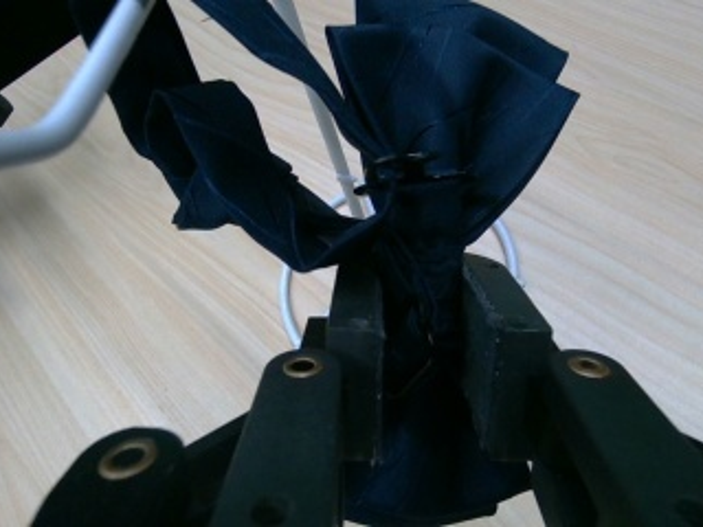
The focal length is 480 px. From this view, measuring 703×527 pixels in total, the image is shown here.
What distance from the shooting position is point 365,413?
0.249 feet

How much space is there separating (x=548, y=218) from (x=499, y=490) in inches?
8.37

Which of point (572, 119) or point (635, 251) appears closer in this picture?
point (635, 251)

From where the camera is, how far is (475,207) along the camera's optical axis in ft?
0.302

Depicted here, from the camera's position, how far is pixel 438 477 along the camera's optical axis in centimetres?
8.5

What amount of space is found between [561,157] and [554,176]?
16mm

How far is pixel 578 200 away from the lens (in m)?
0.268

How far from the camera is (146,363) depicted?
284 mm

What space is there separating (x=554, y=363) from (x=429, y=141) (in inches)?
1.78

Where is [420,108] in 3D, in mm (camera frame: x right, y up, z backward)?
(13, 29, -89)

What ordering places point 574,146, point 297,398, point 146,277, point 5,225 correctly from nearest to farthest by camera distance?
point 297,398 → point 574,146 → point 146,277 → point 5,225

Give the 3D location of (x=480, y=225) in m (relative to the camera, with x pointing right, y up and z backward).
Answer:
(0.025, 0.007, -0.092)

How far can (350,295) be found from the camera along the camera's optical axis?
8.6 centimetres

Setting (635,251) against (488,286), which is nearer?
(488,286)

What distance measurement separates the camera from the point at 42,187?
38.1cm

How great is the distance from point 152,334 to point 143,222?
0.290 feet

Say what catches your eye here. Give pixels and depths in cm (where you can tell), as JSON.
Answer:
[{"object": "white rod", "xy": [84, 97]}, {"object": "dark navy cloth", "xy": [427, 121], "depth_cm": 8.9}]

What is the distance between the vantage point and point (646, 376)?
0.217m
